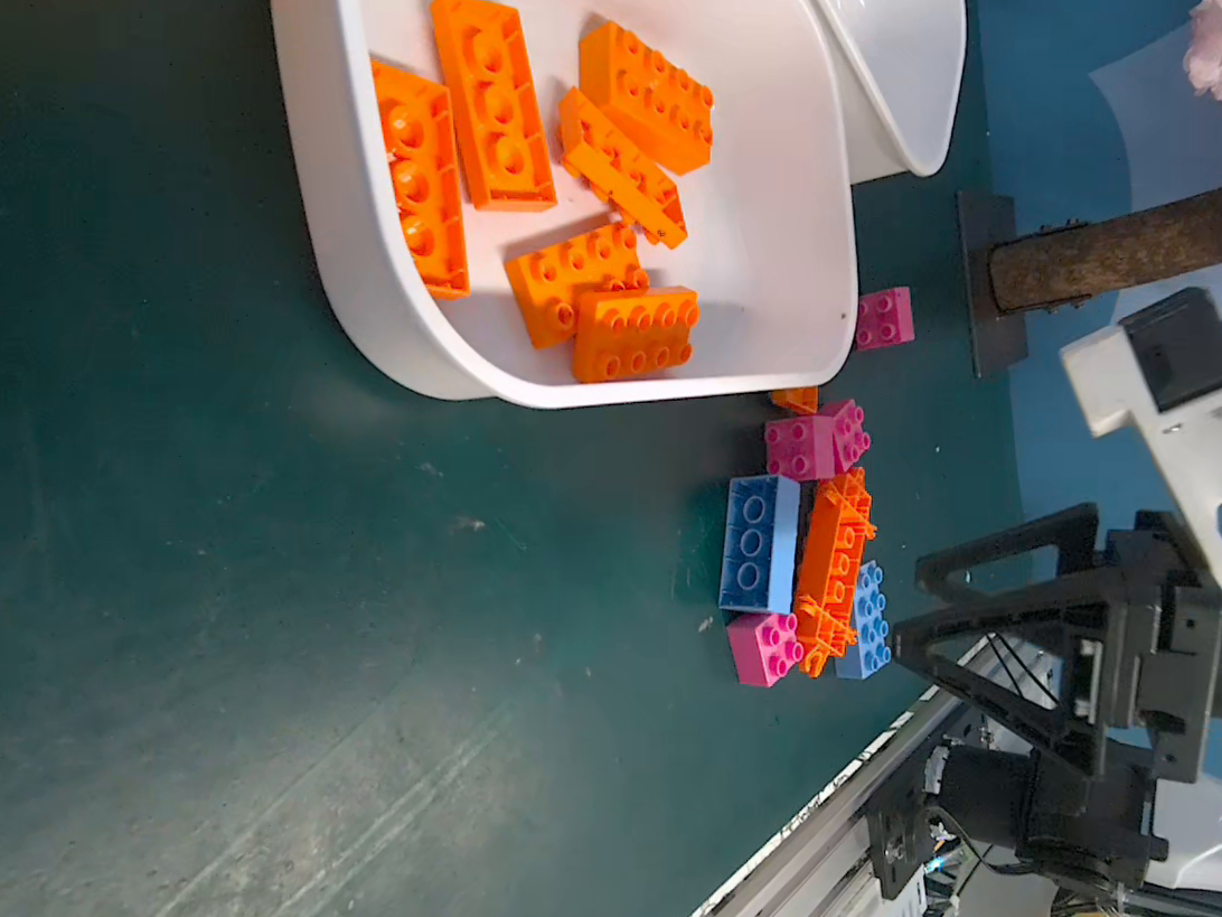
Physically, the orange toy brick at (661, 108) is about 7 centimeters in length.
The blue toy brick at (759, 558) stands 3 centimeters high.
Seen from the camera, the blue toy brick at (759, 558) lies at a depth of 37 centimeters.
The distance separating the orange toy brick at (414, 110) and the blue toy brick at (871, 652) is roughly 35 centimeters.
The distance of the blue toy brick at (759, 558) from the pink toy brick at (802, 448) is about 6 centimeters.
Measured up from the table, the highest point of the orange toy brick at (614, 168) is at 3 centimeters.
